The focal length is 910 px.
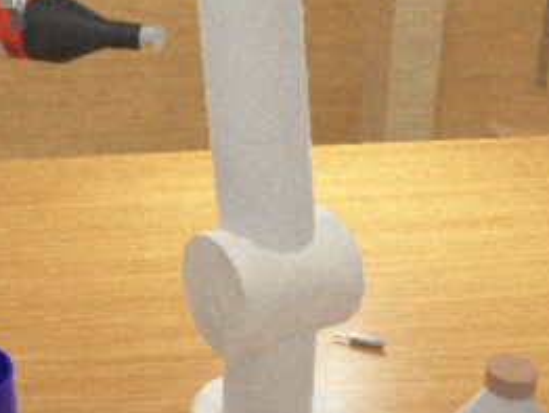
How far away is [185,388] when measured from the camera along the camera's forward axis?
82.4cm

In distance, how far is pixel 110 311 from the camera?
94.2 cm

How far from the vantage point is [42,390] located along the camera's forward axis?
31.84 inches

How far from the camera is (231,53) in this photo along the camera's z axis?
2.029ft

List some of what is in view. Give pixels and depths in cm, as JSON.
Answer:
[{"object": "bottle", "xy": [40, 34], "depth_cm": 96.1}]

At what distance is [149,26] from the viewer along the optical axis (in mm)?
958
